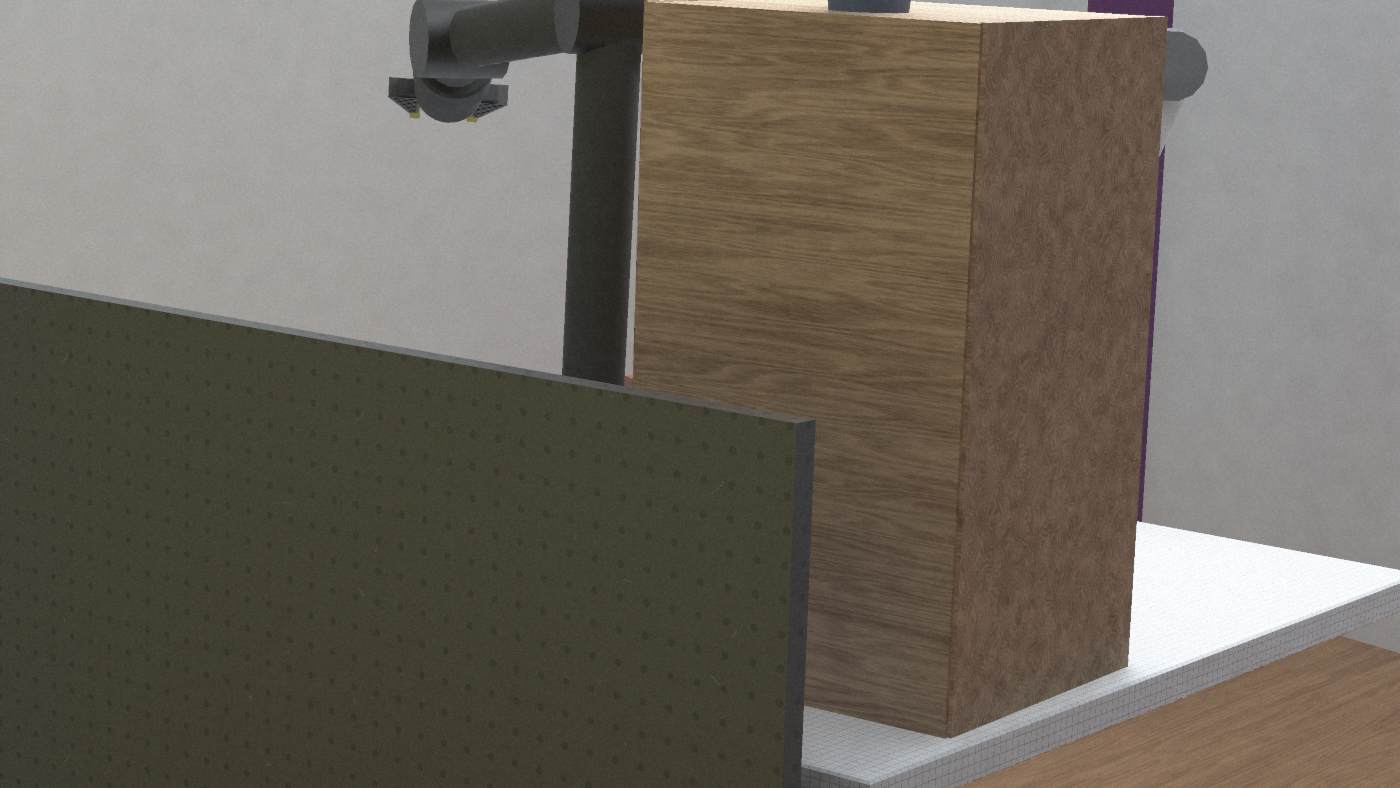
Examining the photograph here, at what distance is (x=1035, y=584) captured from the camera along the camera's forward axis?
2103 mm

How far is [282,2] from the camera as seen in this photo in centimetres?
515.1

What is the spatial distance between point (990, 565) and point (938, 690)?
9.6cm

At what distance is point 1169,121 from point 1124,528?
1.972ft

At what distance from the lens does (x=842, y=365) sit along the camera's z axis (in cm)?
204.6

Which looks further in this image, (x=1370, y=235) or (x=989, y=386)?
(x=1370, y=235)

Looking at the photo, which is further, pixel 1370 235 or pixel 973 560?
pixel 1370 235

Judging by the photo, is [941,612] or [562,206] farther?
[562,206]

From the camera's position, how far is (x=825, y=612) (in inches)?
81.93

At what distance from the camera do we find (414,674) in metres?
2.027

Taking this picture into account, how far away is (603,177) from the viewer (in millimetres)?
2261

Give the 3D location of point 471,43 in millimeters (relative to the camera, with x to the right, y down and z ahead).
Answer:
(-189, -290, 2394)

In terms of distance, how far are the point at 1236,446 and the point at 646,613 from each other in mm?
4147

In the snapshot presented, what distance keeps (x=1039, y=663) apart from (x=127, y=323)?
72.7cm

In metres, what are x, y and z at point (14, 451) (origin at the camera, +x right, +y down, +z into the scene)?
(-0.541, 0.045, 2.279)

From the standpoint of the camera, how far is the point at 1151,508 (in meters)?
6.086

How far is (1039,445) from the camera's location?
2.081m

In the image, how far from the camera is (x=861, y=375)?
2.038m

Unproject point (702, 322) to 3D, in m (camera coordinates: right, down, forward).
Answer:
(0.002, -0.052, 2.116)

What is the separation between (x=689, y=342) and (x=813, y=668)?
25.5 cm

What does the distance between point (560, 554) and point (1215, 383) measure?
4.147 metres
